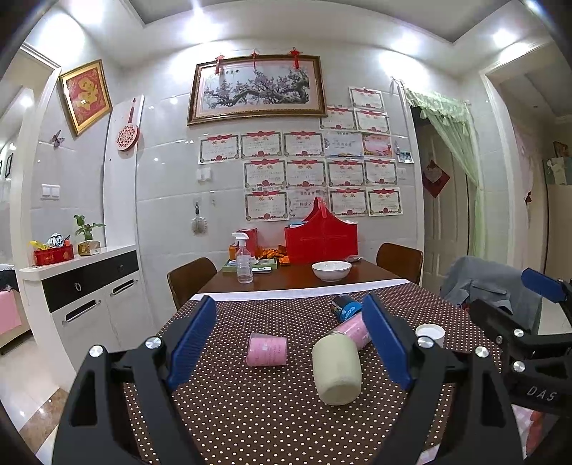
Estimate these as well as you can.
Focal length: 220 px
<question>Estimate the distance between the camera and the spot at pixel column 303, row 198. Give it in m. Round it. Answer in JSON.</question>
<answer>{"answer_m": 1.4}</answer>
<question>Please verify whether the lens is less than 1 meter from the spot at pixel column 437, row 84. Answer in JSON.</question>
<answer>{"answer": false}</answer>
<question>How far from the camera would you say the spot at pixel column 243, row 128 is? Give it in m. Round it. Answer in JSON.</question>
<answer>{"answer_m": 1.3}</answer>
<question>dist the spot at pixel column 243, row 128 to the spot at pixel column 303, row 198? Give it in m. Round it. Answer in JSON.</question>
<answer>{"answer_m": 0.6}</answer>
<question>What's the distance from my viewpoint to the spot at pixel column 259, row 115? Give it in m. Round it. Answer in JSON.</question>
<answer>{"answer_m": 1.3}</answer>
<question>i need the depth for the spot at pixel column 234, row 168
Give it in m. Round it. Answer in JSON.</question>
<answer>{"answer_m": 1.4}</answer>
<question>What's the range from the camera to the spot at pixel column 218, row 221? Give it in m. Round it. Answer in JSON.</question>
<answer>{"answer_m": 1.4}</answer>
